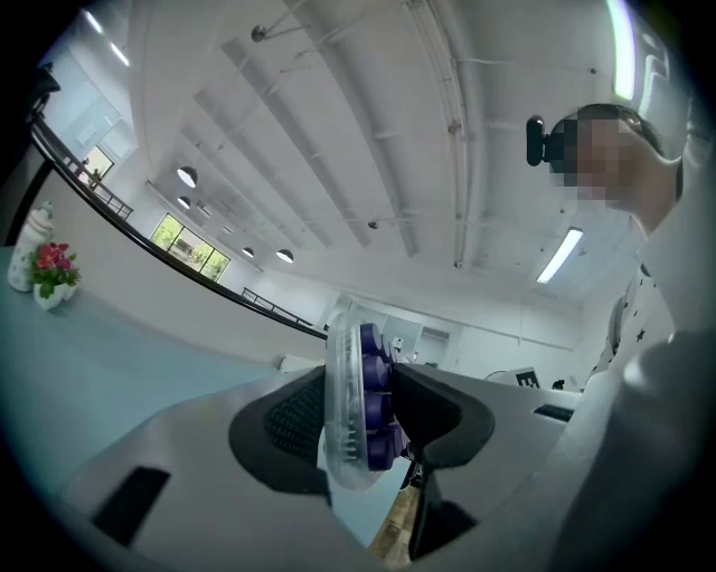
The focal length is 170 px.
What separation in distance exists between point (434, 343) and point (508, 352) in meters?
2.606

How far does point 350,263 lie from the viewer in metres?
4.941

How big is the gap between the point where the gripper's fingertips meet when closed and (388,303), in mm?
3892

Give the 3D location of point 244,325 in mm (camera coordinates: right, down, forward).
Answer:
(-529, 195, 681)

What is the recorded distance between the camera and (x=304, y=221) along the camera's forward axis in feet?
15.058

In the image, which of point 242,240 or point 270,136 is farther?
point 242,240

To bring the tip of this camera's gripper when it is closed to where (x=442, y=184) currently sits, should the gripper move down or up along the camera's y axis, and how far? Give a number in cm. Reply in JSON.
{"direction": "up", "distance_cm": 160.2}

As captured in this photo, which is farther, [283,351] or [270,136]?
[270,136]

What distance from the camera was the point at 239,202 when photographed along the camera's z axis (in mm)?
4715

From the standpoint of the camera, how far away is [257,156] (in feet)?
10.052

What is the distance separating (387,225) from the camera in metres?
3.757

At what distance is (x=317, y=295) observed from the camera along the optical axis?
5.085 m

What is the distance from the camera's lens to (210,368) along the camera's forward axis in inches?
17.63

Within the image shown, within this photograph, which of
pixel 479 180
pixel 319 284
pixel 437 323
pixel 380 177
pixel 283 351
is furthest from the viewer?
pixel 319 284

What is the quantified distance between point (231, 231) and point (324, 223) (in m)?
3.581

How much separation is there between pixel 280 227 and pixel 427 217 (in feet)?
15.166

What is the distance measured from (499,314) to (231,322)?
3931mm

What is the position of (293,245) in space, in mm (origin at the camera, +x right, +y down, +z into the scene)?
(-2496, -1468, 6124)

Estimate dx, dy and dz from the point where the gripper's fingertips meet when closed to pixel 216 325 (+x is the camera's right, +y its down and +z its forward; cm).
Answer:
(-60.3, 12.3, 46.2)

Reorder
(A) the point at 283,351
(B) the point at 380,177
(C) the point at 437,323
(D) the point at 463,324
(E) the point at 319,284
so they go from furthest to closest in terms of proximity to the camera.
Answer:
(E) the point at 319,284, (C) the point at 437,323, (D) the point at 463,324, (B) the point at 380,177, (A) the point at 283,351

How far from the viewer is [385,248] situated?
4.579m

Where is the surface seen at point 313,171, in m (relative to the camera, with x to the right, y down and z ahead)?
(-0.905, -2.246, 2.955)

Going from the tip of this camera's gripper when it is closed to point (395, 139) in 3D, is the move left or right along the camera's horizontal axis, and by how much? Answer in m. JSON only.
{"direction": "right", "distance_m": 0.504}

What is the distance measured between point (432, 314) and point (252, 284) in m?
6.681

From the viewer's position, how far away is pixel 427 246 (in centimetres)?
371.9

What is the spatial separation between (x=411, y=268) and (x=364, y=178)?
2.327 m

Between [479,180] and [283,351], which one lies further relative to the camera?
[479,180]
